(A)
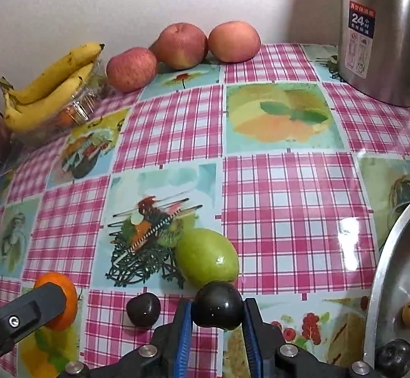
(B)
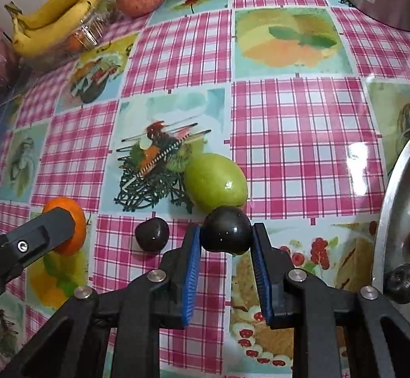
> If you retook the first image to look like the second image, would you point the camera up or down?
Down
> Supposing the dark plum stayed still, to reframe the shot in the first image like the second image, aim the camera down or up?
Down
